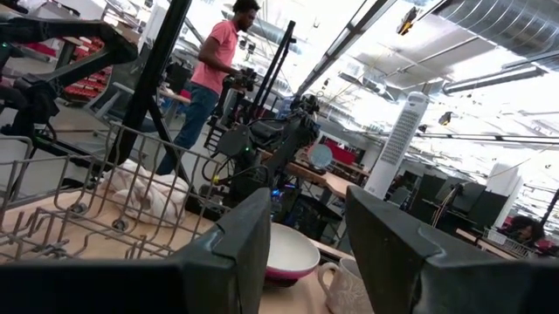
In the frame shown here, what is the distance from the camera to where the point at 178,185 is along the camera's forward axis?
2.113 feet

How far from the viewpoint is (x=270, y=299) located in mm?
502

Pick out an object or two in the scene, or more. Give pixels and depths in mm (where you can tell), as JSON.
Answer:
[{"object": "person", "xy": [210, 78]}, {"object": "plates", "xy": [293, 253], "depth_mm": 643}]

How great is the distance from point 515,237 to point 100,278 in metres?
4.279

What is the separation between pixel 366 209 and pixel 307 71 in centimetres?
560.5

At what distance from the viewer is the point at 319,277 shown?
0.590m

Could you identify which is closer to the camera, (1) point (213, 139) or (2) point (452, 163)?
(1) point (213, 139)

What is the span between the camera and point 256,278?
0.260 ft

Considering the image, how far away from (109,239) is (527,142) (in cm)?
607.5

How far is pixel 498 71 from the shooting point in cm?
383.6

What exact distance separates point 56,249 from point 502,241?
4.029 m

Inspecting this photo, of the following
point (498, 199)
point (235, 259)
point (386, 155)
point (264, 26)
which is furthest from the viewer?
point (264, 26)

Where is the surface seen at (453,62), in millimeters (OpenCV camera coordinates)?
(2669, -1435, 4284)

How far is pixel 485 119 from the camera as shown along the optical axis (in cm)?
496.0

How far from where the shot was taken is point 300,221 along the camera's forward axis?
9.255 ft

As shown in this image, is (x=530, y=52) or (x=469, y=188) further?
(x=469, y=188)

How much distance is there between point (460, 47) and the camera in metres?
3.864

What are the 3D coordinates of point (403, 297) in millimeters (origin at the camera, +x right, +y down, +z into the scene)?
(28, 32, 63)
